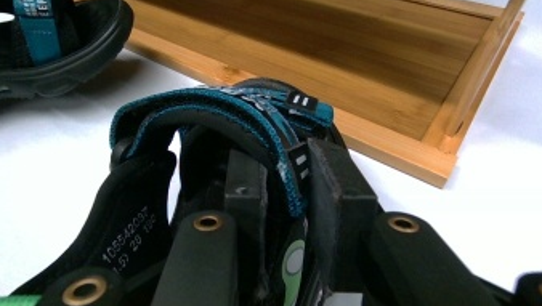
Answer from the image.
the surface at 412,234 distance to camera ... 2.5 in
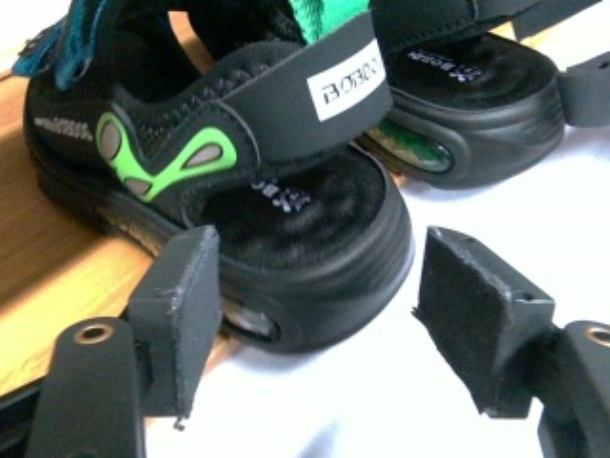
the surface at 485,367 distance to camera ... 3.1 in
